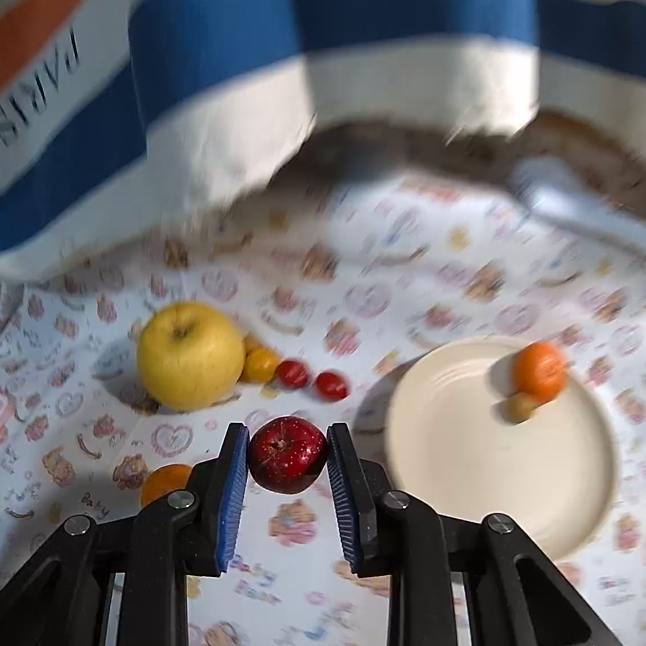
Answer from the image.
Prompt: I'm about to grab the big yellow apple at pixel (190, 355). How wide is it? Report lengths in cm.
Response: roughly 8.4 cm

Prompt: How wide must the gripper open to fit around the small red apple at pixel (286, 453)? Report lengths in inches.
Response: Probably around 1.0 in.

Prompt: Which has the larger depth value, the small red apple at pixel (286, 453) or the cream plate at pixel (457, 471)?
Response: It's the cream plate.

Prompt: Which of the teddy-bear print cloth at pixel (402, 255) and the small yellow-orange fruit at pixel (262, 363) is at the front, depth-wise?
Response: The teddy-bear print cloth sits closer.

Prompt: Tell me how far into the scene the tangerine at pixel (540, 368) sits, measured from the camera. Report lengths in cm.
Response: It's about 21.9 cm away.

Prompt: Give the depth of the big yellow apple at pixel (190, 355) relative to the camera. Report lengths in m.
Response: I'd estimate 0.238 m.

